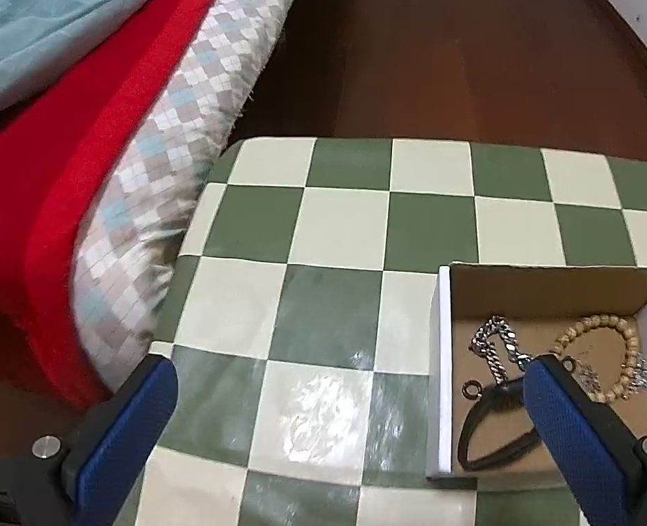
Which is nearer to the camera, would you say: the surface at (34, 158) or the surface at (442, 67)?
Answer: surface at (34, 158)
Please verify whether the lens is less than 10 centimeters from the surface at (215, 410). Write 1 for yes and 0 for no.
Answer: 0
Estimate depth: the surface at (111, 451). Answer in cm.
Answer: 7.7
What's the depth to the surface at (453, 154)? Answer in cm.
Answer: 37.5
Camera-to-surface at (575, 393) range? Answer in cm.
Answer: 8.6
